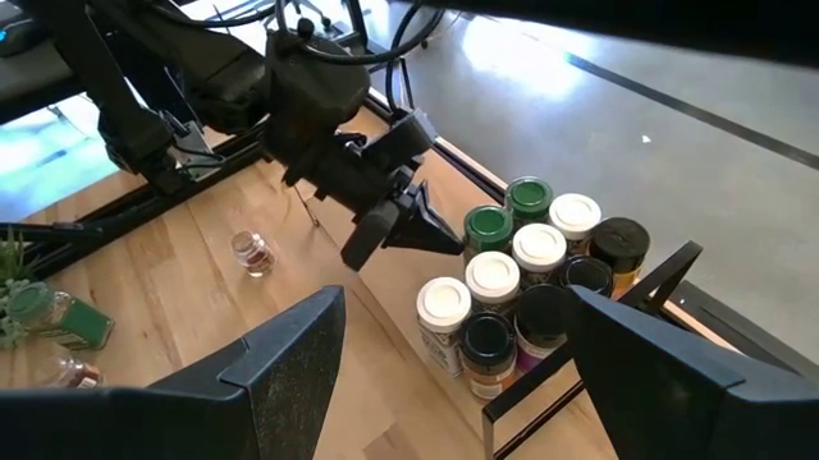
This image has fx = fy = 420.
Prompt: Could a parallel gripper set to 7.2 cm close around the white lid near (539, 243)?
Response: yep

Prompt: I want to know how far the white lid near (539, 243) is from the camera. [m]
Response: 0.357 m

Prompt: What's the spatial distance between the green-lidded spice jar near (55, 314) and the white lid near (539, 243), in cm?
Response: 55.5 cm

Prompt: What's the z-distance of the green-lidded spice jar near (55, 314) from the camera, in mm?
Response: 485 mm

